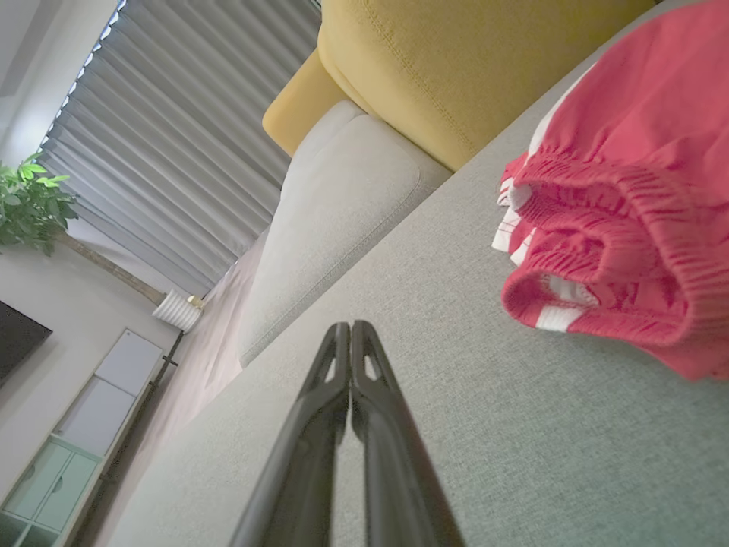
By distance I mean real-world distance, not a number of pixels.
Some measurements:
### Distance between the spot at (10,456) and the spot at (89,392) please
Roughly 51.8 cm.

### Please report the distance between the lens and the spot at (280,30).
The camera is 329.5 cm from the spot at (280,30).

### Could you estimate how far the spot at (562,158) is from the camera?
Somewhere near 18.2 cm.

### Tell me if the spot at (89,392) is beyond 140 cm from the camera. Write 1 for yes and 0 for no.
1

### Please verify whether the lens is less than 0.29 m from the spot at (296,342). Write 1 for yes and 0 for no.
0

